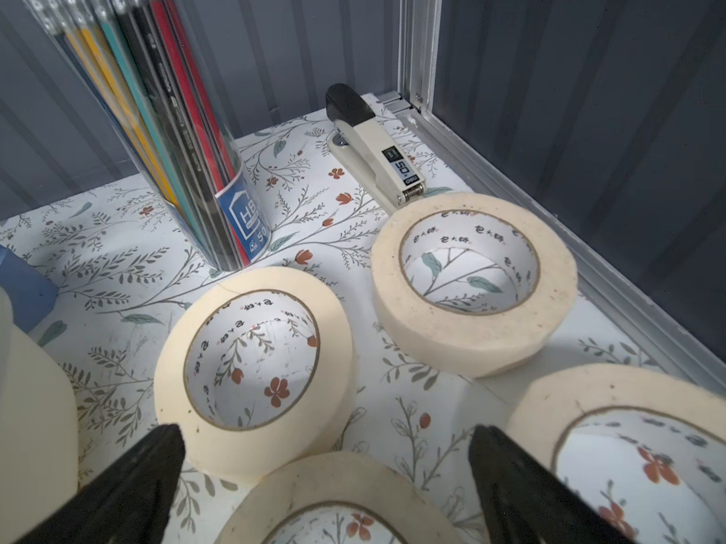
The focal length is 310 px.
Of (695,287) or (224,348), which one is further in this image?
(695,287)

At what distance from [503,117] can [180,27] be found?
1.040ft

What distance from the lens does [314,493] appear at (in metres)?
0.134

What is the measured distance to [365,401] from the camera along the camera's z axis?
0.192 metres

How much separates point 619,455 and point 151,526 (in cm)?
20.8

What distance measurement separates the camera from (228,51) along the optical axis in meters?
0.353

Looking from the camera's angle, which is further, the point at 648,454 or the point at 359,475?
the point at 648,454

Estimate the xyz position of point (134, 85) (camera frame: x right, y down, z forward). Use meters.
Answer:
(-0.122, -0.093, 0.151)

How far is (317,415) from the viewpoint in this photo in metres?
0.154

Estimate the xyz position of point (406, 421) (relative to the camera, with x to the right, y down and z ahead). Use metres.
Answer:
(0.024, 0.081, 0.185)

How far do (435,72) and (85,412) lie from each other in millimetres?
512

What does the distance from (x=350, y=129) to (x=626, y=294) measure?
0.859 ft

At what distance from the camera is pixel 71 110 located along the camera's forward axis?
1.077ft

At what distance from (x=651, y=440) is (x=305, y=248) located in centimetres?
23.7

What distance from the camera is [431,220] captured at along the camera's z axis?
0.762 feet

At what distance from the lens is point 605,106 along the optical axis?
0.828 ft

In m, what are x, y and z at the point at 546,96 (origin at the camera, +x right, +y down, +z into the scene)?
(0.161, -0.147, 0.293)

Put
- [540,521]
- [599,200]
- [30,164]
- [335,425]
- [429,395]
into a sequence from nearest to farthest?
[540,521]
[335,425]
[429,395]
[599,200]
[30,164]

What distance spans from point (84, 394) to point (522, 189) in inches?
17.19

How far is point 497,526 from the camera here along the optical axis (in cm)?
9.4

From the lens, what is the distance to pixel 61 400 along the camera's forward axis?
0.172m

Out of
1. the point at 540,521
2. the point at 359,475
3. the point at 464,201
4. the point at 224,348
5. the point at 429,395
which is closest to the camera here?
the point at 540,521

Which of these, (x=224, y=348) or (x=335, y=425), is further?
(x=224, y=348)
